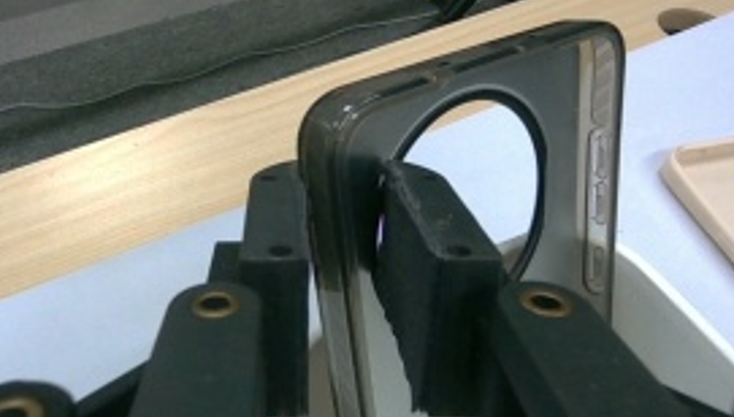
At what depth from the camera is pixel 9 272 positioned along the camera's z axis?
264 millimetres

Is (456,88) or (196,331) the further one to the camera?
(456,88)

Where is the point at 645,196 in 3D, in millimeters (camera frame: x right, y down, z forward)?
(133, -7, 301)

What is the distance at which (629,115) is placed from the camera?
33.9 centimetres

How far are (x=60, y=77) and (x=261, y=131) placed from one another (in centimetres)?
120.3

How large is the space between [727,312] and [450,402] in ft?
0.749

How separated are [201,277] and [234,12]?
4.642 ft

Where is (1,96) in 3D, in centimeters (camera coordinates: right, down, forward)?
(-84.4, -25.8, 125.0)

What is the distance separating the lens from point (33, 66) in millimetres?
1324

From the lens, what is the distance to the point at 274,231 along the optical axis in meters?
0.082

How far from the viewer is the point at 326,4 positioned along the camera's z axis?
1.569 meters

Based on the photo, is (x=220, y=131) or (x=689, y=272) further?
(x=220, y=131)

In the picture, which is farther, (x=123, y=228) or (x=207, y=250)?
(x=123, y=228)

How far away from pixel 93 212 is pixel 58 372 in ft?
0.325

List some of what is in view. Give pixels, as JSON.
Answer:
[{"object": "dark phone case", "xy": [478, 199]}]

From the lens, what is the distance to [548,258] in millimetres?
156

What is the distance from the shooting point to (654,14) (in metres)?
0.445

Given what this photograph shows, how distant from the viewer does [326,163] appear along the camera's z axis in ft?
0.304
